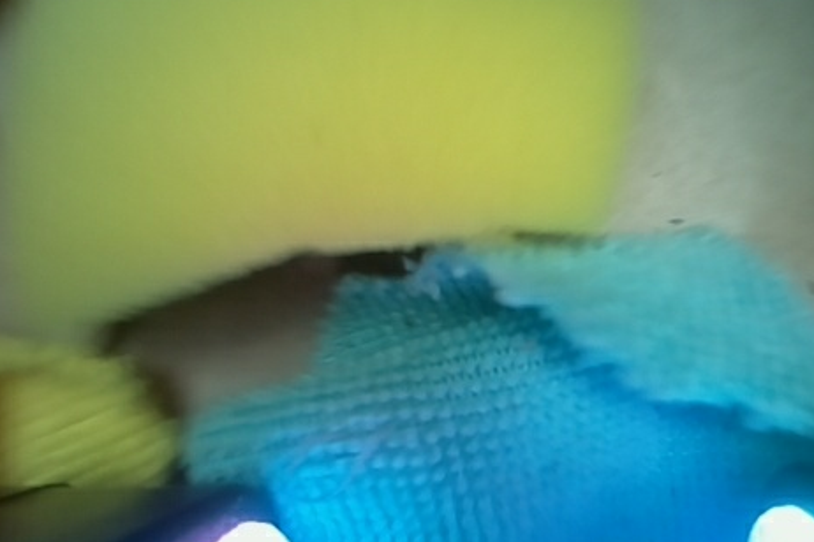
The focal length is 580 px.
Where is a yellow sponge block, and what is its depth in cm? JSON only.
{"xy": [263, 74], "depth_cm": 8.2}
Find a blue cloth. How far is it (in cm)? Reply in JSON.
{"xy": [529, 439], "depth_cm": 7.9}
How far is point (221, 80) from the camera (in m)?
0.08
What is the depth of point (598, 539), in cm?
7.8
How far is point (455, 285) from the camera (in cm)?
8.1
